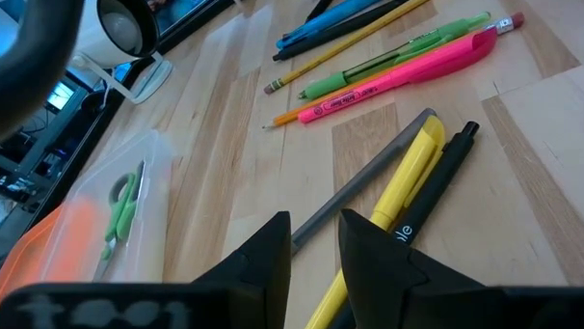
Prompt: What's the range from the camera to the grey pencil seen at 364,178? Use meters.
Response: About 0.180 m.

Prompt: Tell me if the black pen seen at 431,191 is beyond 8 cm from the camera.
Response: Yes.

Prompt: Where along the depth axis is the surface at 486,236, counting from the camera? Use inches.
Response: About 5.1 in.

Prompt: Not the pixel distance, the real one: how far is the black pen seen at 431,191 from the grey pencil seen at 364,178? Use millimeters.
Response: About 41 mm.

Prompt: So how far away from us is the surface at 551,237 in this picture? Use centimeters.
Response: About 11.8 cm.

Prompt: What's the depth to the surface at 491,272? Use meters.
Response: About 0.122 m.

